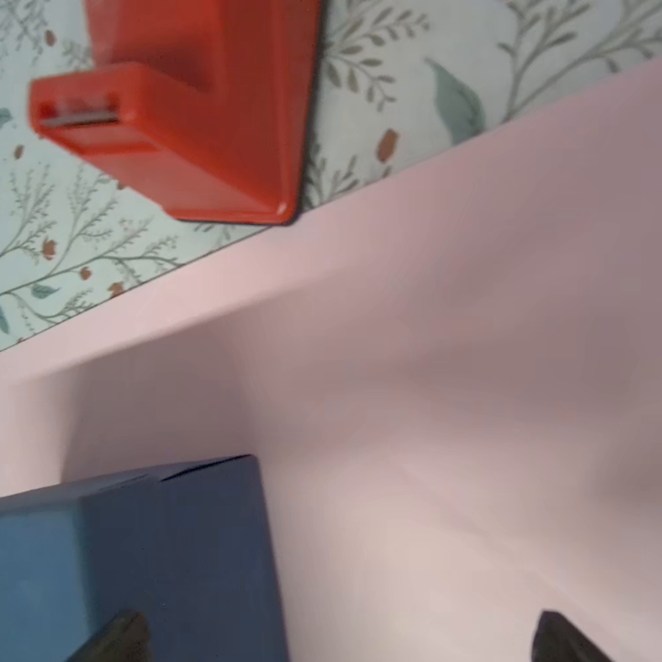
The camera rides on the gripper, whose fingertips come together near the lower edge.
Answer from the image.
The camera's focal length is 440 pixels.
The left/right displacement of the pale pink wrapping paper sheet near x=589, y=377 relative to the tool tip is 3 in right.
In the gripper's camera frame, the direction toward the red tape dispenser is up.
The red tape dispenser lies to the gripper's left.
